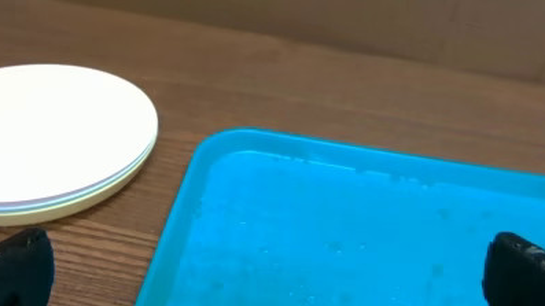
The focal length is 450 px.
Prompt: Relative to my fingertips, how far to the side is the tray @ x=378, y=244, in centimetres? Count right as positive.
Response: +7.7

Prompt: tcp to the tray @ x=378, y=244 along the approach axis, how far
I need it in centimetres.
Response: 16.6

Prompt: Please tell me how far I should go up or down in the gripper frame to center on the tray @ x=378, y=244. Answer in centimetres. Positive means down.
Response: +16.3

